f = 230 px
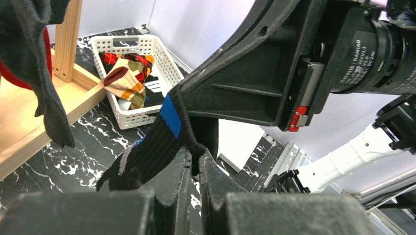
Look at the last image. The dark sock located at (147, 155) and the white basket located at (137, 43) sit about 67.0 centimetres from each other.
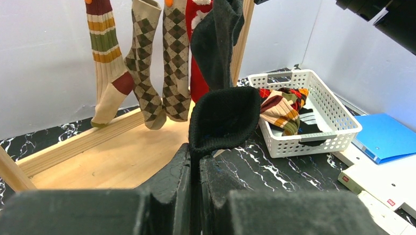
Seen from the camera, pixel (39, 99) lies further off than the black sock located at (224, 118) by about 43.7 centimetres.
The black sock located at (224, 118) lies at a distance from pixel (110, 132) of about 52.3 centimetres.
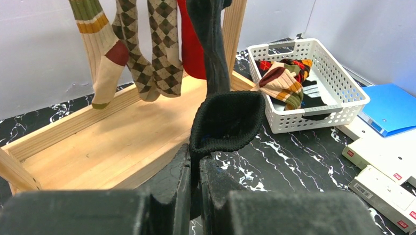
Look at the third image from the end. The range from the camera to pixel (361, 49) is 15.5 centimetres.
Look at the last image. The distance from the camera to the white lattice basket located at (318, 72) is 69.1 centimetres.
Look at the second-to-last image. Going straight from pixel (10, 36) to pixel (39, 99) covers 16.5 centimetres.
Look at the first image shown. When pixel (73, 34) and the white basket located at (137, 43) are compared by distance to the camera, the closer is pixel (73, 34).
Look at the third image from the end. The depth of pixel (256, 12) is 16.2 centimetres.
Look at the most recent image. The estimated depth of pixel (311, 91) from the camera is 63.8 centimetres.
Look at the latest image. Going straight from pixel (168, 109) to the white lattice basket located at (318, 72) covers 45.1 centimetres.
